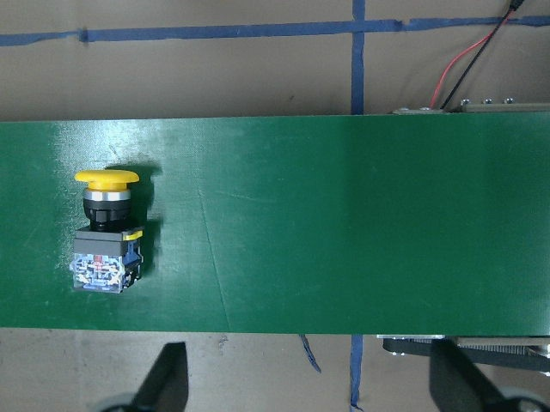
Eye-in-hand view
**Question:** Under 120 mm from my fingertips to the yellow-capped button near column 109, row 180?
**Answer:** No

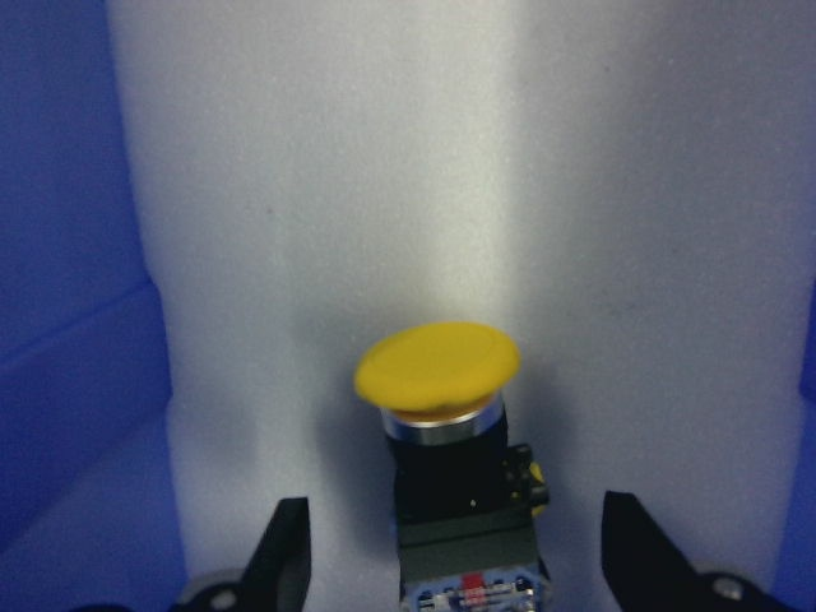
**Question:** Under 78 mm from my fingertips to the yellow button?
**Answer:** Yes

